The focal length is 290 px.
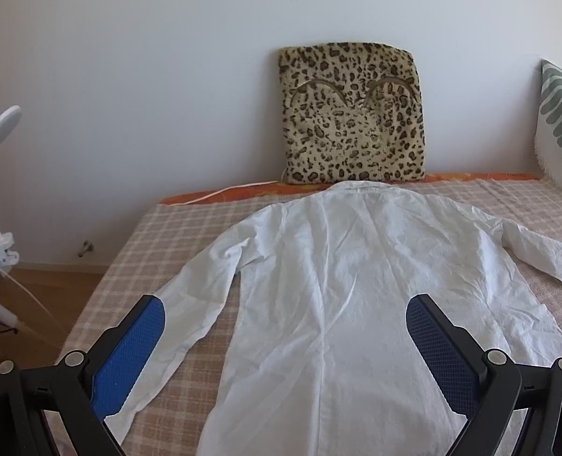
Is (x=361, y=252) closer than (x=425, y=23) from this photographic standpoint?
Yes

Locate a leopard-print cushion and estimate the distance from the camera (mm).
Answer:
[352, 122], 666 mm

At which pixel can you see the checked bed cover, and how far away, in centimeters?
(180, 230), 59.0 centimeters

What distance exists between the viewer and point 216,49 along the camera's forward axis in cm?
62.9

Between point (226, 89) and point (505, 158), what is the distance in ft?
3.034

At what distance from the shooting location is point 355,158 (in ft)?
2.248

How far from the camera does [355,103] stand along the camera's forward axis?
651 millimetres

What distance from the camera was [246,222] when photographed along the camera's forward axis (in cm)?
53.3

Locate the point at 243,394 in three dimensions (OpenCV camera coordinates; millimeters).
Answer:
(-40, 175, 261)

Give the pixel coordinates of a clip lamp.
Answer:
[3,129]

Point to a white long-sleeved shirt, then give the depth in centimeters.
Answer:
(352, 305), 36.0 centimeters

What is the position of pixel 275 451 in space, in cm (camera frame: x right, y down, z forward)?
(-0.6, 21.4, 21.2)

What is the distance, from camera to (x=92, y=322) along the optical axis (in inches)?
14.70

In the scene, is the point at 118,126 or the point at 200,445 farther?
the point at 118,126

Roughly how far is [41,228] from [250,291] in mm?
1171

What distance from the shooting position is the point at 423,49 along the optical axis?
59.8 cm

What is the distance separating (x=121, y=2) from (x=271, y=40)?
483 millimetres

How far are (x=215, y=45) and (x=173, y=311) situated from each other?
644mm

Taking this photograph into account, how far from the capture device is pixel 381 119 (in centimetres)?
65.3

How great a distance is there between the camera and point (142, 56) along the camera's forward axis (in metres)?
0.629
